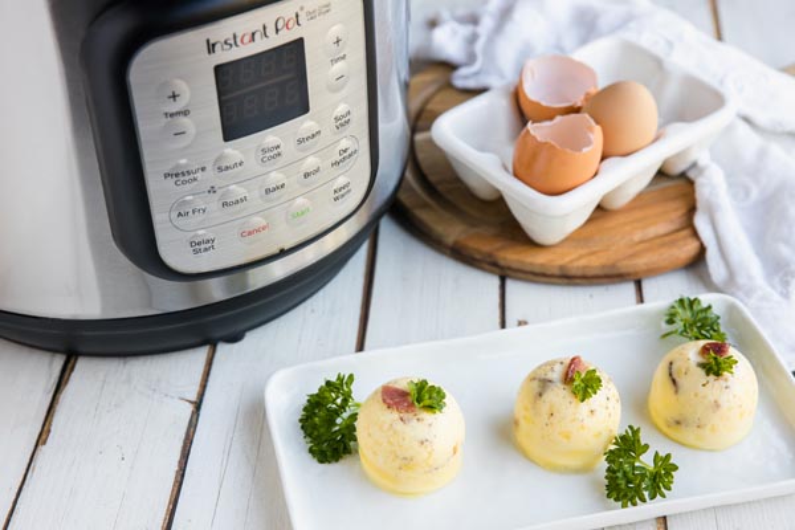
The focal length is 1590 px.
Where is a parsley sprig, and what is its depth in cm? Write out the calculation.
Location: (330, 420)
Endpoints: (323, 463), (338, 374)
Size in the image = sqrt((338 - 323)^2 + (463 - 374)^2) = 90 px
Physical size ≈ 4.1 cm
Depth = focal length * physical size / size in the image = 1590 * 4.1 / 90 = 72.4 cm
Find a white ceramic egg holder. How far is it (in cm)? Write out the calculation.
Location: (618, 175)
Endpoints: (459, 175), (729, 104)
Size in the image = sqrt((729 - 459)^2 + (175 - 104)^2) = 279 px
Physical size ≈ 14.9 cm
Depth = focal length * physical size / size in the image = 1590 * 14.9 / 279 = 84.9 cm
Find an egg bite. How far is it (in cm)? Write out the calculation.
Location: (408, 441)
Endpoints: (366, 400), (451, 480)
Size in the image = sqrt((451 - 366)^2 + (480 - 400)^2) = 117 px
Physical size ≈ 5.1 cm
Depth = focal length * physical size / size in the image = 1590 * 5.1 / 117 = 69.3 cm
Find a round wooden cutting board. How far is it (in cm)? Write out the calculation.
Location: (505, 239)
Endpoints: (407, 172), (690, 263)
Size in the image = sqrt((690 - 407)^2 + (263 - 172)^2) = 297 px
Physical size ≈ 15.8 cm
Depth = focal length * physical size / size in the image = 1590 * 15.8 / 297 = 84.6 cm
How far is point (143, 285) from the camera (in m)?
0.727
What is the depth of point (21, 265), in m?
0.722
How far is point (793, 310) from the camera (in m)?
0.787
